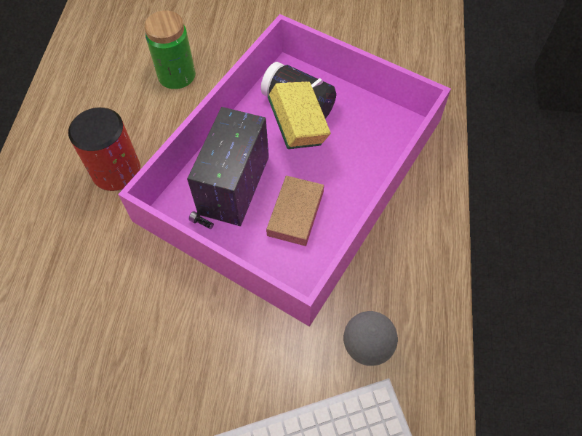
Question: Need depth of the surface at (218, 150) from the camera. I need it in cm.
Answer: 79.1 cm.

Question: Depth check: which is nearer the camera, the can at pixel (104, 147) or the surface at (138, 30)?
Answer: The can at pixel (104, 147).

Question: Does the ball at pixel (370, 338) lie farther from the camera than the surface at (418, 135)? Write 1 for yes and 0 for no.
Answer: 0

